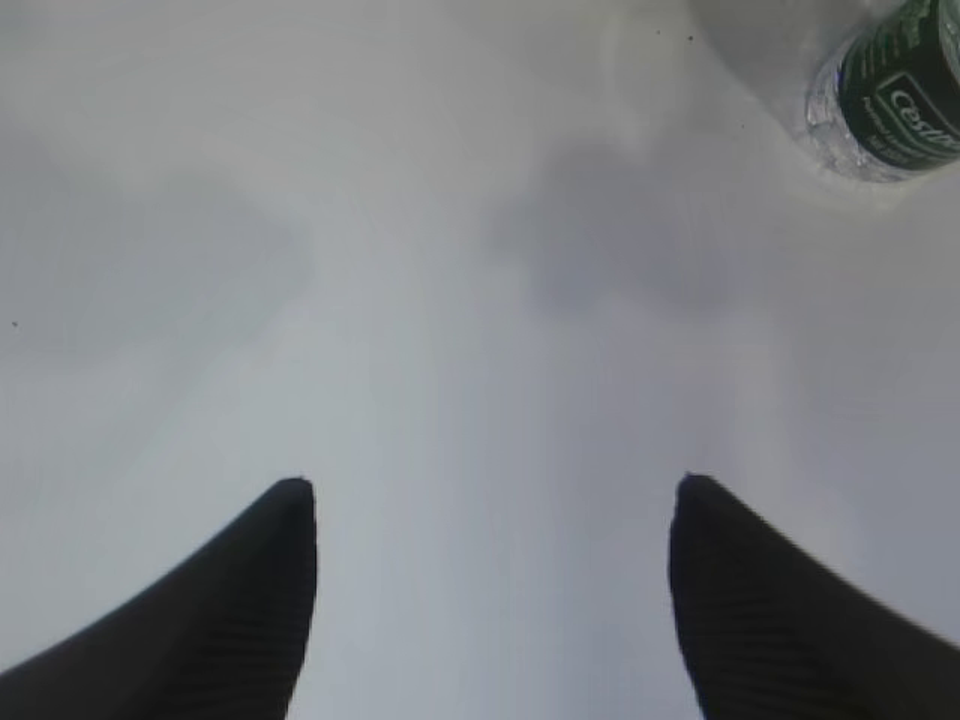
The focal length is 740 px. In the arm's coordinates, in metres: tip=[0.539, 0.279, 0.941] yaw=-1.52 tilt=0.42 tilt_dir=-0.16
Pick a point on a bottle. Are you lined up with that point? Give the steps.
Bottle: pixel (885, 98)
Going straight down, the gripper lands at: (449, 435)
Offset right in the image ≈ 0.142 m
Offset up in the image ≈ 0.117 m
Image right, in the arm's axes = (cos(yaw), sin(yaw)) = (cos(-1.52), sin(-1.52)) = (0.051, -0.999)
Image up, in the arm's axes = (-sin(yaw), cos(yaw)) = (0.999, 0.051)
Move = offset right × image right + offset up × image up = 0.142 × (0.051, -0.999) + 0.117 × (0.999, 0.051) = (0.124, -0.136) m
Goal = tip + move = (0.539, 0.279) + (0.124, -0.136) = (0.663, 0.143) m
Distance to move = √(0.124² + (-0.136)²) = 0.184 m
Lined up (within 0.02 m)? 0.184 ≥ 0.02, so no
